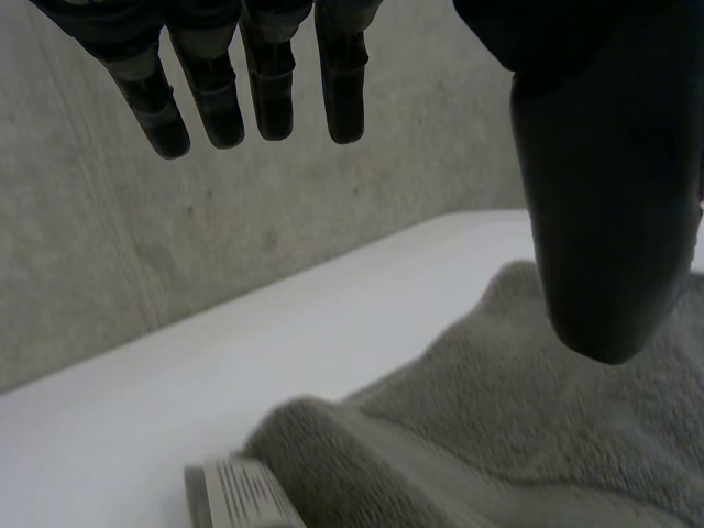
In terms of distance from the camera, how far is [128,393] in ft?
1.456

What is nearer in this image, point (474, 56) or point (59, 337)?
point (59, 337)

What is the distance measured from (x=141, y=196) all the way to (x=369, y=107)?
17.76 inches

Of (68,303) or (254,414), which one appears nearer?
(254,414)

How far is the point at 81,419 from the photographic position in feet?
1.346

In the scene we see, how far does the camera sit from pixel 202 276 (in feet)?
2.154

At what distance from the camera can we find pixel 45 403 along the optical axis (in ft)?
1.526

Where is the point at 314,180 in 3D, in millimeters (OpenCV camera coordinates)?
(-69, -154, 766)

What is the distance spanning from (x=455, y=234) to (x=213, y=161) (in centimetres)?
41.9

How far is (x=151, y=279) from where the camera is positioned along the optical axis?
612mm

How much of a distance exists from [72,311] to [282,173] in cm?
36.9

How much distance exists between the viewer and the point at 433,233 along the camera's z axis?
0.809 metres

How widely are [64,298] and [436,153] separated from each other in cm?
74.6

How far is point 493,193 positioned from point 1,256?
986 millimetres

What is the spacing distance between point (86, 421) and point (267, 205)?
413 millimetres

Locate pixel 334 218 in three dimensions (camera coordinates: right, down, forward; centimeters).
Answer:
(-3.3, -9.1, 79.8)

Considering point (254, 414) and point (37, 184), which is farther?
point (37, 184)

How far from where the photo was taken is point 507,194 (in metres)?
1.131

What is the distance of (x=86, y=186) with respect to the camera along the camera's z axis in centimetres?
55.6

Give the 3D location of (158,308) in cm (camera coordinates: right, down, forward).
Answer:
(-28.0, 5.9, 62.1)

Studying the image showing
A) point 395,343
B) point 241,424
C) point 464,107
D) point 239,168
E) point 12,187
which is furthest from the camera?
point 464,107

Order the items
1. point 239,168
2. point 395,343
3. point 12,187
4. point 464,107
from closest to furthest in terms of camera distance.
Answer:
point 395,343 → point 12,187 → point 239,168 → point 464,107

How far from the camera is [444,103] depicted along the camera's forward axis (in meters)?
0.960
